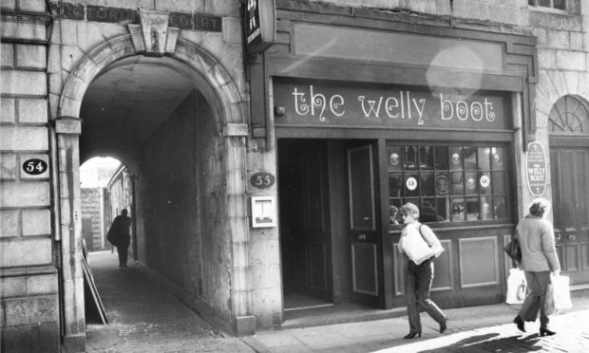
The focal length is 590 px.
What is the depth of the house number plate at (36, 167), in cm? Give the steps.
Edges: (22, 166), (48, 166)
Real size ~ 29.3 cm
Size in pixels = 48 - 22 = 26 px
Distance from the camera = focal length * real size / size in pixels = 590 * 29.3 / 26 = 664.9 cm
